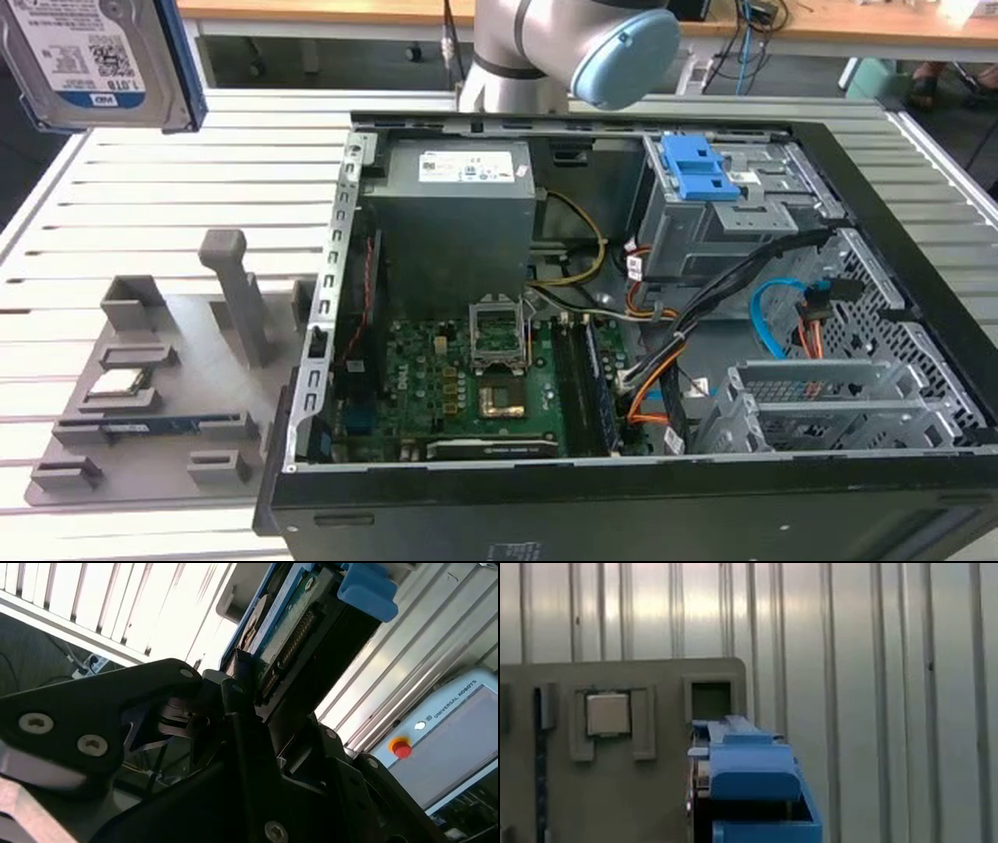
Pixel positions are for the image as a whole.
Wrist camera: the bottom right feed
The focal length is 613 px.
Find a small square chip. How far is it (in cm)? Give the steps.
Position in the image: (609, 713)
Edges: (608, 692), (608, 737)
Size in the image = 737 − 692 = 45 px
Actual size ≈ 3.4 cm
Distance from the camera = focal length × actual size / size in the image = 613 × 3.4 / 45 = 46.3 cm
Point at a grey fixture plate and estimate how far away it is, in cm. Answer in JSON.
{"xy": [522, 751], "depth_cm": 47.0}
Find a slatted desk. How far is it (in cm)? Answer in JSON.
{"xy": [983, 674], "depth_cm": 48.8}
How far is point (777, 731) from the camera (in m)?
0.484
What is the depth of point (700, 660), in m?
0.475
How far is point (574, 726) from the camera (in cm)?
46.3
